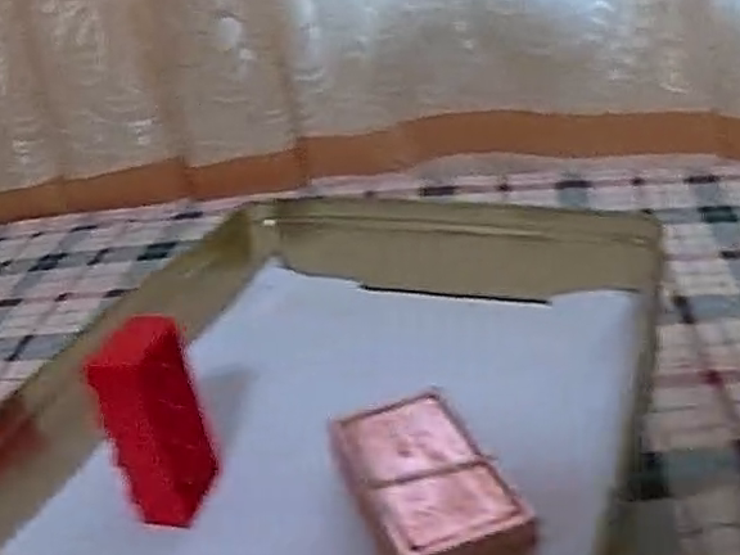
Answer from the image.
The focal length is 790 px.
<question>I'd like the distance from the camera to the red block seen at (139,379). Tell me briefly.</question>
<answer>Its depth is about 8 inches.</answer>
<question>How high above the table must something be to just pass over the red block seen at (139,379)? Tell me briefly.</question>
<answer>Its top is 3 inches up.</answer>
